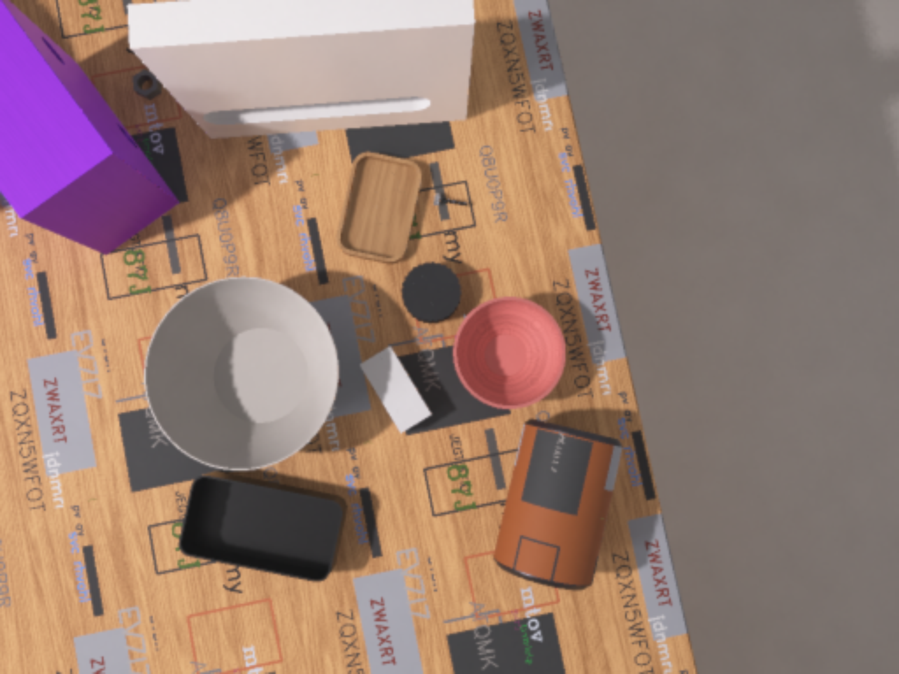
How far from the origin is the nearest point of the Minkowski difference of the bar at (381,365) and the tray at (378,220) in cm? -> 6.7
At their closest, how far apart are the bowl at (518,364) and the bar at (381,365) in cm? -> 3.5
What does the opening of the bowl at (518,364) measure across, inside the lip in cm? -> 7.9
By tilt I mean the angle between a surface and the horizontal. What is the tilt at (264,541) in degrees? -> 0
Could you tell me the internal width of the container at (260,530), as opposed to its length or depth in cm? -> 5.7
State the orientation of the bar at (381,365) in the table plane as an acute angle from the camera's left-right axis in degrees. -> 59
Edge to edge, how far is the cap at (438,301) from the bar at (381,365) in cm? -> 3.0
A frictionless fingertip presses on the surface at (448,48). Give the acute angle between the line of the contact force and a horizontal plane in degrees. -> 0
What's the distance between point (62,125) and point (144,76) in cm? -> 14.9
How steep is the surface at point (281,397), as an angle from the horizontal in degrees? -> 0
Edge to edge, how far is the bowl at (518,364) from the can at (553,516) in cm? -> 1.0
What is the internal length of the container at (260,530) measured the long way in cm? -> 11.1
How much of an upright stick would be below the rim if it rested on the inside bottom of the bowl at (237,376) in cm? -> 6.2
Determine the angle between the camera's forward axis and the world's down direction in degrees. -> 4
